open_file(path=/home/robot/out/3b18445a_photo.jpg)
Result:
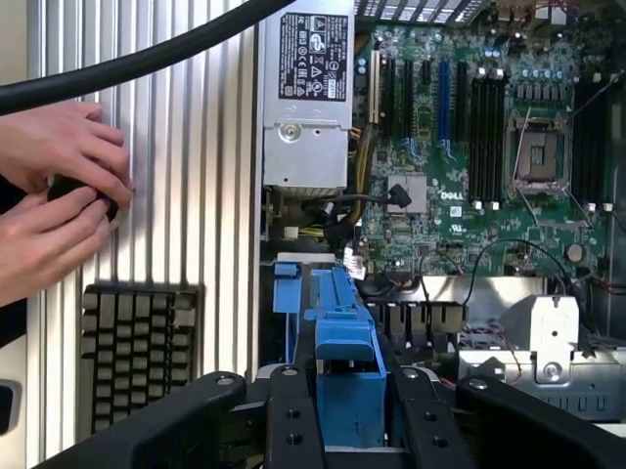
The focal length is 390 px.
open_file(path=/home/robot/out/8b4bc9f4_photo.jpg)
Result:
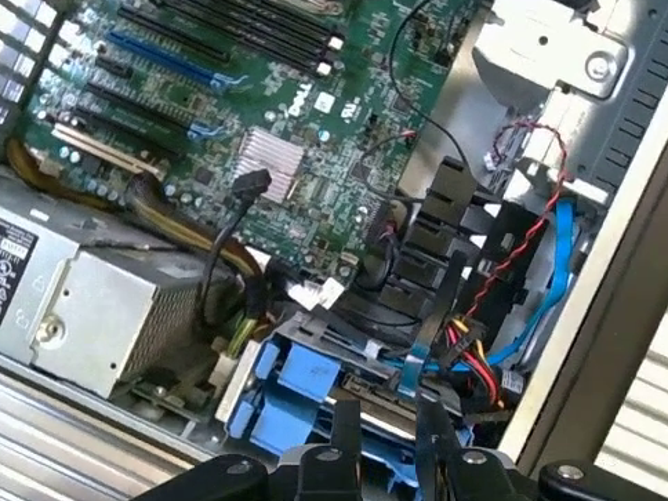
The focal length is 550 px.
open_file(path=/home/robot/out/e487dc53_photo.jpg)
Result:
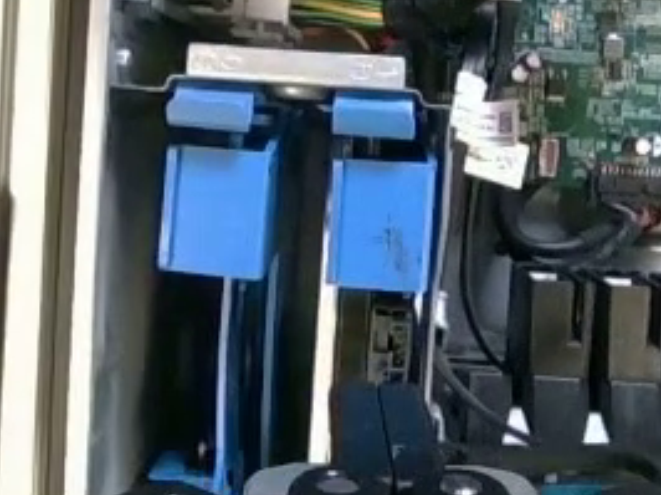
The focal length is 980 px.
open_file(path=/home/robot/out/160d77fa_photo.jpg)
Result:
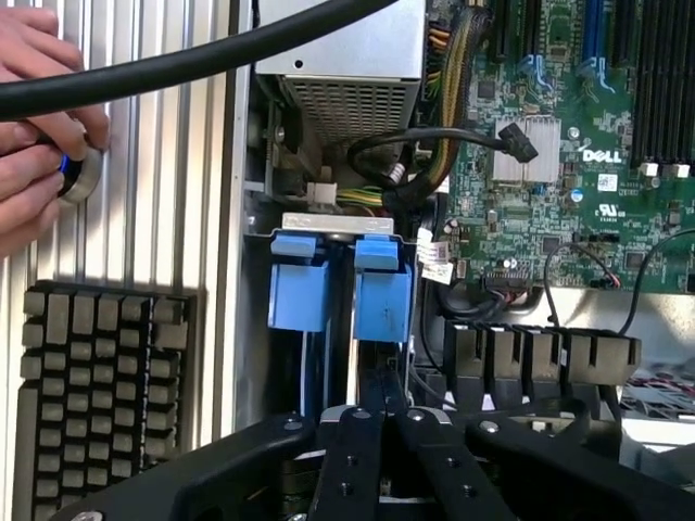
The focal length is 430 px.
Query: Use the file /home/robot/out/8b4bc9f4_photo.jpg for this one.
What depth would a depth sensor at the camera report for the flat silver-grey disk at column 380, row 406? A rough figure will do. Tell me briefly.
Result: It's about 274 mm away.
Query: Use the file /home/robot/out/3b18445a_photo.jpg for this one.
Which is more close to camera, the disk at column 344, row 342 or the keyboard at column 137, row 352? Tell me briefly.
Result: The disk is closer to the camera.
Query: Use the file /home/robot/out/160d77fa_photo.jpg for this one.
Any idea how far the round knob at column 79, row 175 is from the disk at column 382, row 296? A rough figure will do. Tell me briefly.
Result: I'd say 284 mm.
